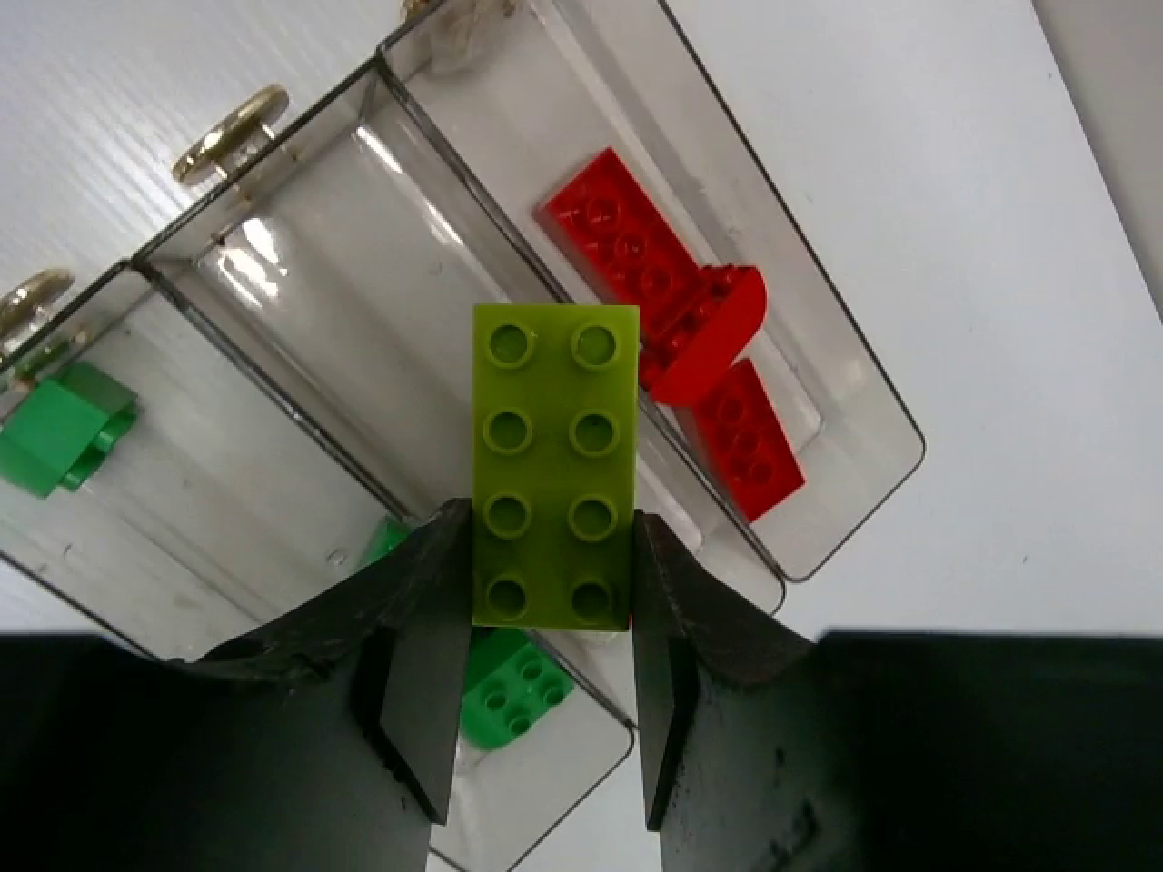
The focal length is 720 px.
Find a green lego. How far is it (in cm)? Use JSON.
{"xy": [555, 367], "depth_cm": 13.9}
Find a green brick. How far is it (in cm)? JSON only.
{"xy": [515, 682], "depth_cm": 25.6}
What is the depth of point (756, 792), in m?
0.053
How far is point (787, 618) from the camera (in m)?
0.352
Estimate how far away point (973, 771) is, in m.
0.030
